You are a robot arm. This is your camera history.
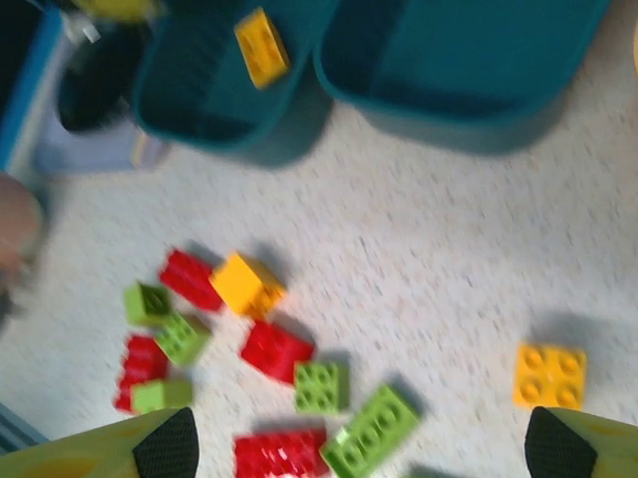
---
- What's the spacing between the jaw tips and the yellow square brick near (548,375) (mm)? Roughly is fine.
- Roughly 150 millimeters.
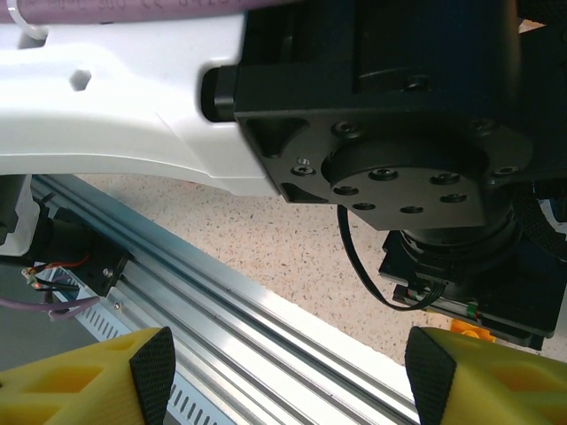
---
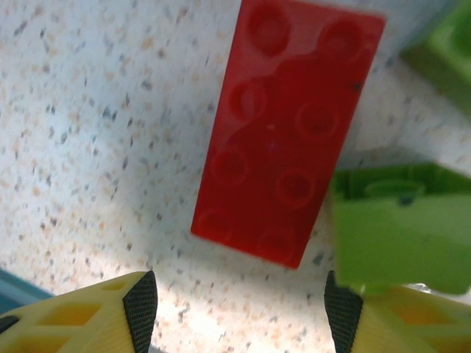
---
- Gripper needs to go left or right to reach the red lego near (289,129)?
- Right.
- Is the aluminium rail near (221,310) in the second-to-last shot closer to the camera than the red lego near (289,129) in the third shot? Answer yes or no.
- No.
